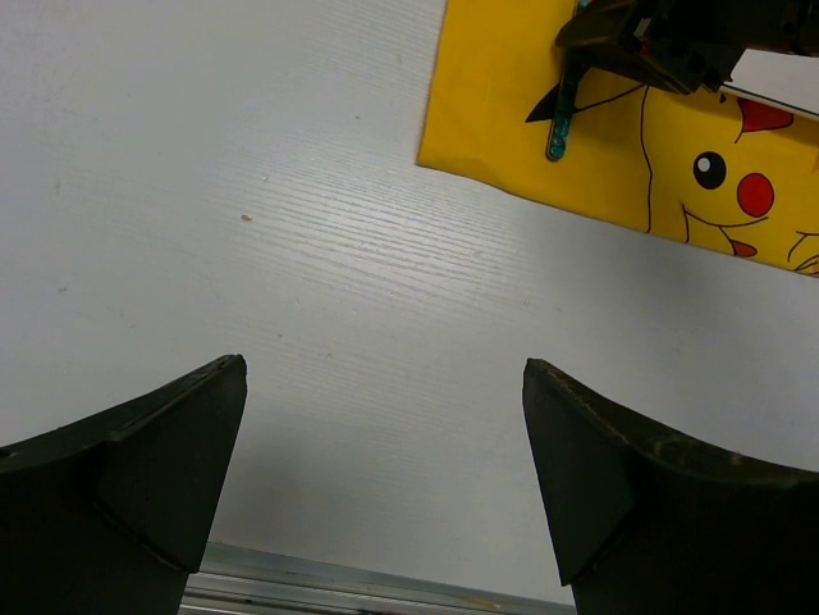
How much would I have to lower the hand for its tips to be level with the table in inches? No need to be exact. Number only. 7
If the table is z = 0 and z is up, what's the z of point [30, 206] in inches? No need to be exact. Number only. 0
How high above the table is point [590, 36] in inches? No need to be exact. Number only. 2
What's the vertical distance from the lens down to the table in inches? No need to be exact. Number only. 13
